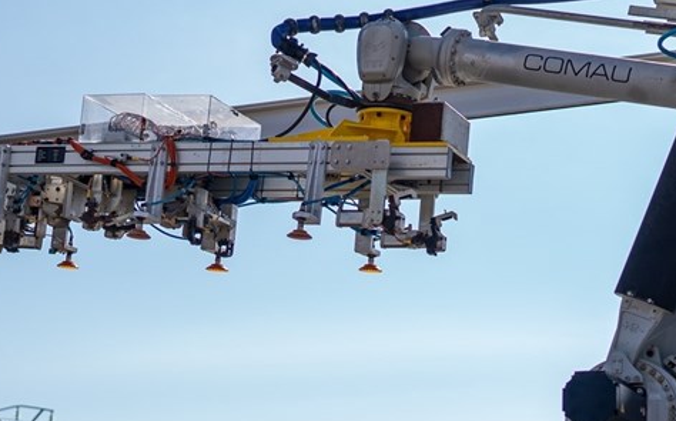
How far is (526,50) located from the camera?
9.35 metres

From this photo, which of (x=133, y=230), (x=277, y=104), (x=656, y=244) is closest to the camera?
(x=656, y=244)

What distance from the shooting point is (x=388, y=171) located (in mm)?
9133

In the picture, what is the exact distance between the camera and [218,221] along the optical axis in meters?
9.89

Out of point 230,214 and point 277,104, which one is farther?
point 277,104

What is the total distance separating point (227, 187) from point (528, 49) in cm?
199

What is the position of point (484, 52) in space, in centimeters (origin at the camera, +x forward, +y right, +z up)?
(947, 86, 93)

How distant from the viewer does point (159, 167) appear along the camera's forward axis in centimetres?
953

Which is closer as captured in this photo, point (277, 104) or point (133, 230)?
point (133, 230)

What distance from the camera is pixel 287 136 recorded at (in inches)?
394

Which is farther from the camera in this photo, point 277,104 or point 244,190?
point 277,104

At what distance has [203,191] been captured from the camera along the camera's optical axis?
9728mm

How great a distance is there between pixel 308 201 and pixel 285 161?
1.07 ft

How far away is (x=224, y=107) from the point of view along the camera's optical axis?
9.93 metres

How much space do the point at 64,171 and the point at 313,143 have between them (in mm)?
1596

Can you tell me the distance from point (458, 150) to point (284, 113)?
161 inches

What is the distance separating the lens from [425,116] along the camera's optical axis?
9.29m

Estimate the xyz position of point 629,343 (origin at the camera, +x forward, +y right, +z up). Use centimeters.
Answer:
(838, 153, -69)

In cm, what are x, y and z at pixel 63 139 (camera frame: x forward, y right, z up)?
(987, -165, 43)

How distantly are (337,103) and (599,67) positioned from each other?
1.61m

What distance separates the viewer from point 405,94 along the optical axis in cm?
953

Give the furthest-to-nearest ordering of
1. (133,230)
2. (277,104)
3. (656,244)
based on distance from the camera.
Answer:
(277,104) > (133,230) > (656,244)

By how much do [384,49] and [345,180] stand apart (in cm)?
81
